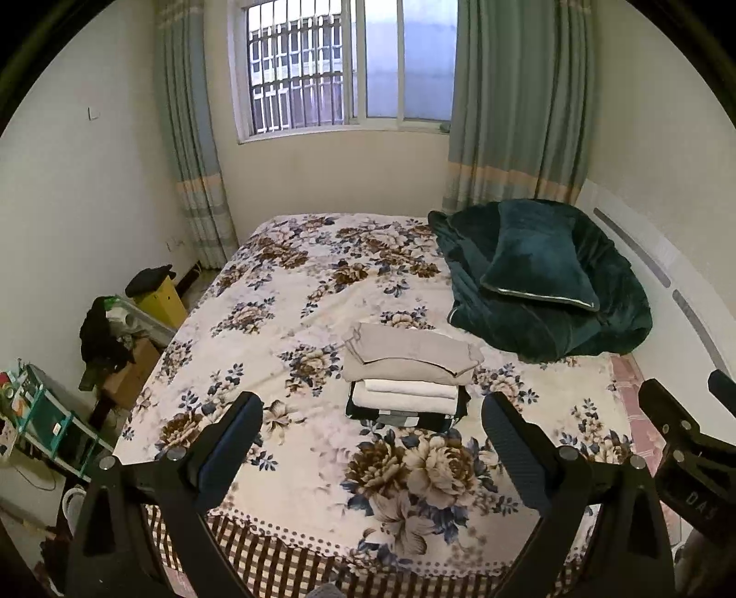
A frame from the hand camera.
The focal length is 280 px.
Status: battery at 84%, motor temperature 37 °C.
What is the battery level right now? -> 84%
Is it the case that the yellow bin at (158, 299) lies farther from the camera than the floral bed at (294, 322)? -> yes
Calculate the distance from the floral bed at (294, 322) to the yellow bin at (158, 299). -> roughly 1.1 metres
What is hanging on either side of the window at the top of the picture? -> Curtains
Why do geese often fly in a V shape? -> Flying in a V helps geese save energy by using the lift from the bird ahead.
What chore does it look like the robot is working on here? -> Folding and stacking clothes
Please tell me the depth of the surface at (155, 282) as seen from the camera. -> roughly 1.3 metres
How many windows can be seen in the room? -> One window
